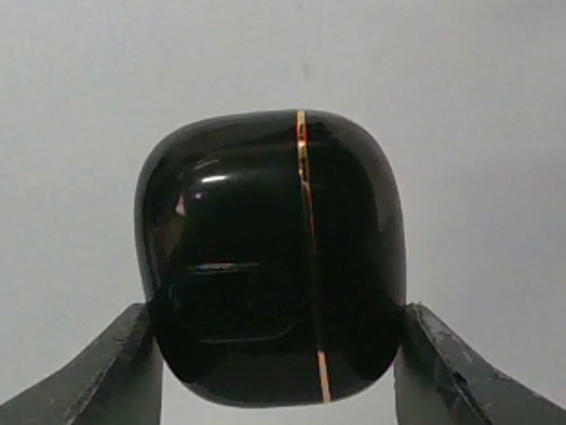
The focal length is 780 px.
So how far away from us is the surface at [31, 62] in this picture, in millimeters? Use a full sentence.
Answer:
From where the picture was taken, the surface at [31, 62] is about 363 millimeters away.
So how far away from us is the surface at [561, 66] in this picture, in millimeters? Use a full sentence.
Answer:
From where the picture was taken, the surface at [561, 66] is about 552 millimeters away.
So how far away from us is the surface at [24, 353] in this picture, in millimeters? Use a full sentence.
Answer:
From where the picture was taken, the surface at [24, 353] is about 345 millimeters away.
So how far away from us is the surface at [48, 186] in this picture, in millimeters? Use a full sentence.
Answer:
From where the picture was taken, the surface at [48, 186] is about 360 millimeters away.
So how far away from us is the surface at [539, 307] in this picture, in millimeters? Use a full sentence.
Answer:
From where the picture was taken, the surface at [539, 307] is about 514 millimeters away.
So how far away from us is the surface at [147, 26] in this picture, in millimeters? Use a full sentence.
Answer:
From where the picture was taken, the surface at [147, 26] is about 395 millimeters away.
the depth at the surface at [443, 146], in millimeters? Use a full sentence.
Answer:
The z-distance from the camera to the surface at [443, 146] is 487 millimeters.
